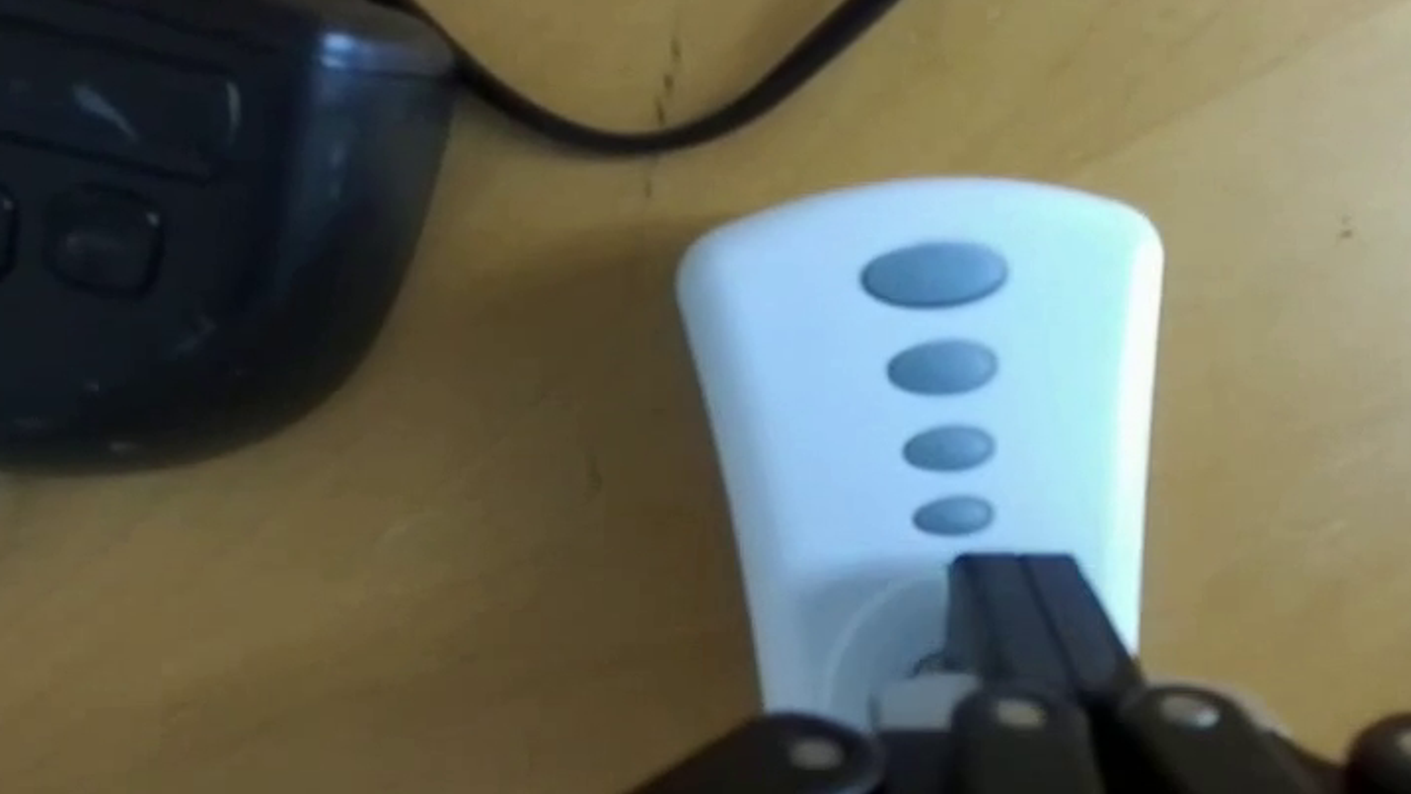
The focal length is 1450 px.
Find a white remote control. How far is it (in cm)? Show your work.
Location: (918, 311)
Edge pixels: (726, 483), (1151, 394)
Apparent size = sqrt((1151 - 726)^2 + (483 - 394)^2) = 434 px
Actual size ≈ 5.4 cm
Depth = focal length * actual size / apparent size = 1450 * 5.4 / 434 = 18.0 cm
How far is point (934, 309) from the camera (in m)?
0.178
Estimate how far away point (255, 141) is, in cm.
16.2
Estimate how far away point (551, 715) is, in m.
0.209
